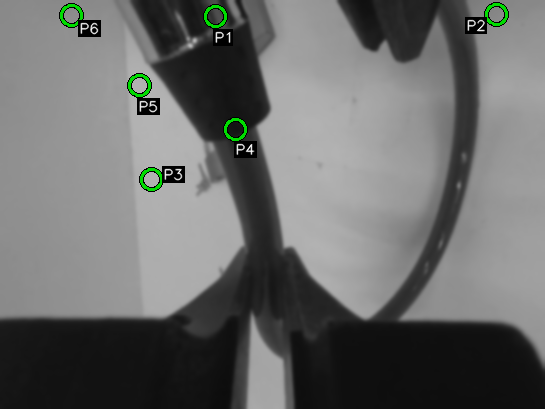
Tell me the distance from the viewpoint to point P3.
568 mm
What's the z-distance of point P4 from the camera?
88 mm
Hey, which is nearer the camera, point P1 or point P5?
point P1
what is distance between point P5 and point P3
150 mm
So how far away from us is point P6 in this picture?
508 mm
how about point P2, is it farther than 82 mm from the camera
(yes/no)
yes
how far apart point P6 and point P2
557 mm
